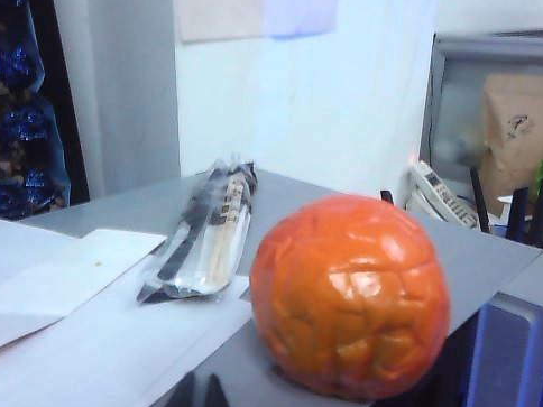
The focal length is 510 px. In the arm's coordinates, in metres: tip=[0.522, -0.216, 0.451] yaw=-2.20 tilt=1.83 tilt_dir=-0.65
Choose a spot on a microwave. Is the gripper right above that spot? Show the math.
Microwave: pixel (506, 368)
Spot straight below the gripper: below the image
Gap right in the image ≈ 0.141 m
Gap up in the image ≈ 0.162 m
Image right, in the arm's axes = (cos(yaw), sin(yaw)) = (cos(-2.20), sin(-2.20)) = (-0.589, -0.808)
Image up, in the arm's axes = (-sin(yaw), cos(yaw)) = (0.808, -0.589)
Move = gap right × image right + gap up × image up = 0.141 × (-0.589, -0.808) + 0.162 × (0.808, -0.589) = (0.048, -0.209) m
Goal = tip + move = (0.522, -0.216) + (0.048, -0.209) = (0.570, -0.425) m
Length of the move = √(0.048² + (-0.209)²) = 0.214 m
Lined up (within 0.02 m)? 0.214 ≥ 0.02, so no
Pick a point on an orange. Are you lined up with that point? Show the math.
Orange: pixel (350, 295)
Spot straight below the gripper: below the image
Gap right in the image ≈ 0.040 m
Gap up in the image ≈ 0.070 m
Image right, in the arm's axes = (cos(yaw), sin(yaw)) = (cos(-2.20), sin(-2.20)) = (-0.589, -0.808)
Image up, in the arm's axes = (-sin(yaw), cos(yaw)) = (0.808, -0.589)
Move = gap right × image right + gap up × image up = 0.040 × (-0.589, -0.808) + 0.070 × (0.808, -0.589) = (0.033, -0.074) m
Goal = tip + move = (0.522, -0.216) + (0.033, -0.074) = (0.555, -0.290) m
Length of the move = √(0.033² + (-0.074)²) = 0.081 m
Lined up (within 0.02 m)? 0.081 ≥ 0.02, so no
